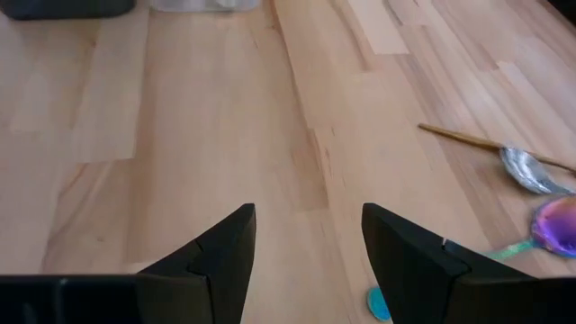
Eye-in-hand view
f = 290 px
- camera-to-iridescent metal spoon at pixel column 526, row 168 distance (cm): 23.5
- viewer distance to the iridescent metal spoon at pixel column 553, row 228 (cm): 20.9
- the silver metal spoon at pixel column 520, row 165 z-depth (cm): 23.5
